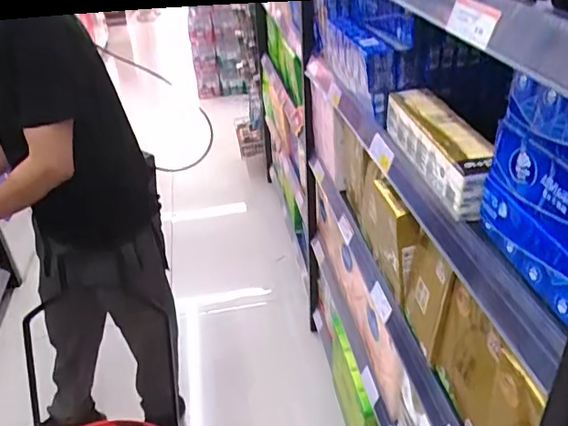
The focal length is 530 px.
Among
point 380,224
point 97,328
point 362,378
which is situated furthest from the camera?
point 97,328

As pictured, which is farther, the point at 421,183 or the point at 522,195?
the point at 421,183

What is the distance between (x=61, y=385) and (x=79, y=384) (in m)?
0.053

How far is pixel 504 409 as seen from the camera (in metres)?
0.667

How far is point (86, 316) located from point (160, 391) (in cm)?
35.2

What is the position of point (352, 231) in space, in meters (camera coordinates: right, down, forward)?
(0.166, 0.046, 1.292)

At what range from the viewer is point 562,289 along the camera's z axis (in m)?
0.557

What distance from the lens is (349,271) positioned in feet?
4.470

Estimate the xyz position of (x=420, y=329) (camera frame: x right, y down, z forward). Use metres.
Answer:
(0.235, 0.201, 0.914)

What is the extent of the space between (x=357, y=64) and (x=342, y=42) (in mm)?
107

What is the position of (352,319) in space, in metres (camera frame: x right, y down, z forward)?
(0.178, 0.279, 1.391)

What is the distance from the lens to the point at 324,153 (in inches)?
61.50

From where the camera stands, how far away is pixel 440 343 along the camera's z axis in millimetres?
861

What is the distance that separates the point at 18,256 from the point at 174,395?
2.516 ft

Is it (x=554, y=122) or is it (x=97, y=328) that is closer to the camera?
(x=554, y=122)

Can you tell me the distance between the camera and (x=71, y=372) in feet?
5.049

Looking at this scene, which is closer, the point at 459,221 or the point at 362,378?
the point at 459,221

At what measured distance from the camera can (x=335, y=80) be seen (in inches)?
49.46

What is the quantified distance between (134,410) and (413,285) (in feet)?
3.529

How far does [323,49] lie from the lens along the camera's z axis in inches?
54.04

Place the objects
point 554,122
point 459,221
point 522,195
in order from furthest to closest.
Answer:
point 459,221 > point 522,195 > point 554,122

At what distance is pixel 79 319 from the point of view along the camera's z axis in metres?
1.400

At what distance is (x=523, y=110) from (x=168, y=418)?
56.23 inches
